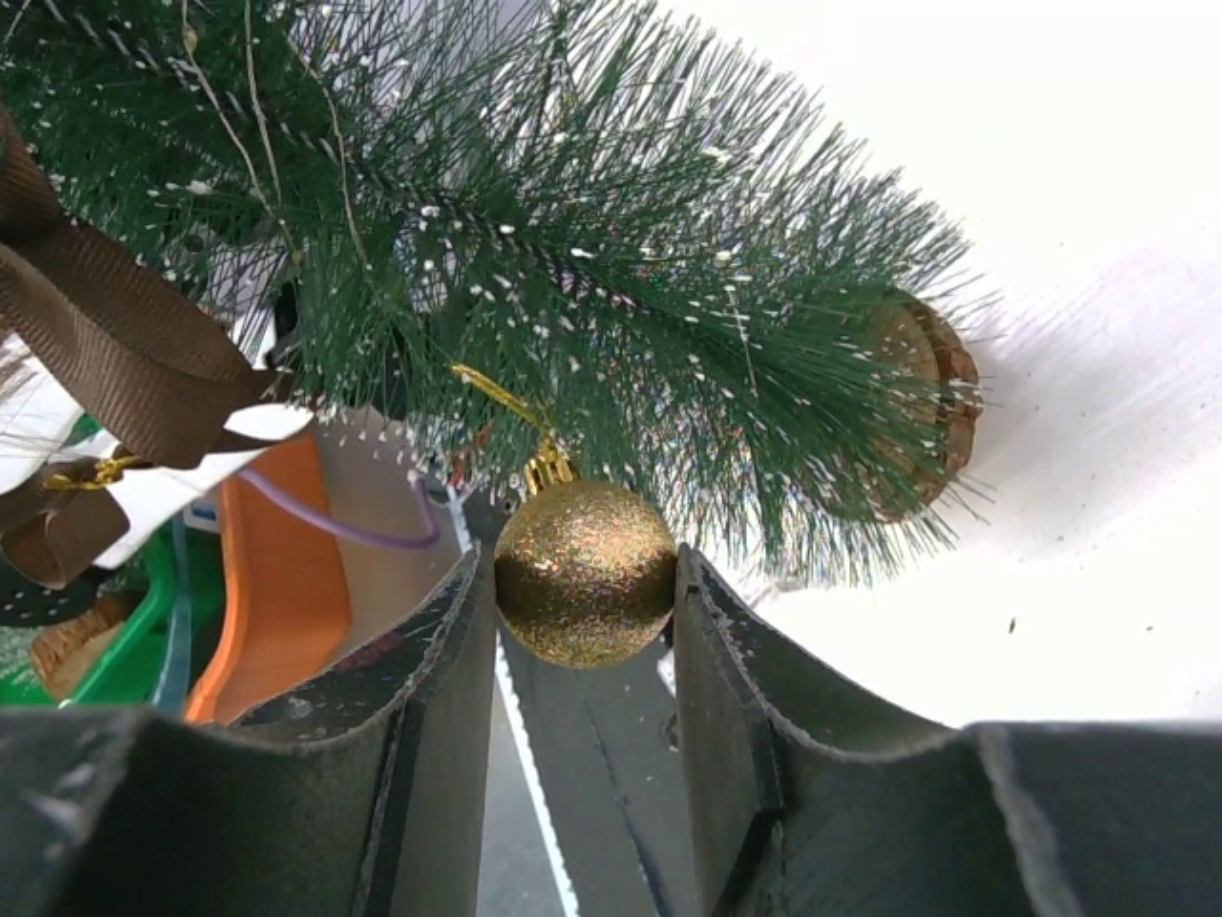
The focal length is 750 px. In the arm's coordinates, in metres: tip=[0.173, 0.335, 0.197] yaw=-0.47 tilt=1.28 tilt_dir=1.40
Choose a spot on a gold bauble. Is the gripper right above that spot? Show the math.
Gold bauble: at (585, 581)
Going straight down, the gripper lands at: (592, 566)
Error right in the image ≈ 0.007 m
Error up in the image ≈ -0.004 m
Image right, in the arm's axes = (cos(yaw), sin(yaw)) = (cos(-0.47), sin(-0.47)) = (0.892, -0.453)
Image up, in the arm's axes = (-sin(yaw), cos(yaw)) = (0.453, 0.892)
Move = error right × image right + error up × image up = 0.007 × (0.892, -0.453) + (-0.004) × (0.453, 0.892) = (0.004, -0.007) m
Target = tip + move = (0.173, 0.335) + (0.004, -0.007) = (0.177, 0.328) m
Distance to move = √(0.004² + (-0.007)²) = 0.008 m
Lined up (within 0.02 m)? 0.008 < 0.02, so yes
